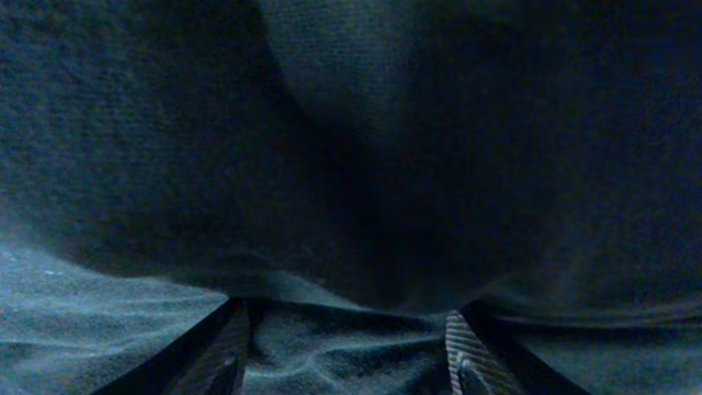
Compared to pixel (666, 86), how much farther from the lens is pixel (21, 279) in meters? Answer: 0.03
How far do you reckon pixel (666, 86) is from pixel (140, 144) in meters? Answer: 0.09
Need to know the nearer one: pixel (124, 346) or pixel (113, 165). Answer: pixel (113, 165)
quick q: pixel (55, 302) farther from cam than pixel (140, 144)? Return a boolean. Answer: true
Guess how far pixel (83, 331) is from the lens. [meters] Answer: 0.10
